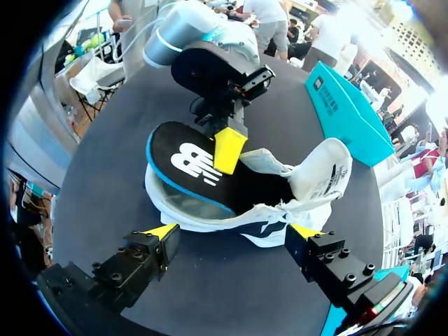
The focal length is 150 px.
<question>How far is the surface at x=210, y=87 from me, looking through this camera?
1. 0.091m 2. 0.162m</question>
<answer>2. 0.162m</answer>
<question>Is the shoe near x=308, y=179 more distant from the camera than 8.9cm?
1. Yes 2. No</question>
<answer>1. Yes</answer>
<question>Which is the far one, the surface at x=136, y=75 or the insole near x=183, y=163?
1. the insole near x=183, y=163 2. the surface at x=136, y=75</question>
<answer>2. the surface at x=136, y=75</answer>
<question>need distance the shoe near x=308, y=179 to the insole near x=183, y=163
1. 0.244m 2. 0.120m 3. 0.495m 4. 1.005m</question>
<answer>2. 0.120m</answer>
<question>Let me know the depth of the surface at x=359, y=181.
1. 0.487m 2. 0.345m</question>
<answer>2. 0.345m</answer>
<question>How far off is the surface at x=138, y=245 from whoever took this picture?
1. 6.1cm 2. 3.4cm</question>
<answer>1. 6.1cm</answer>
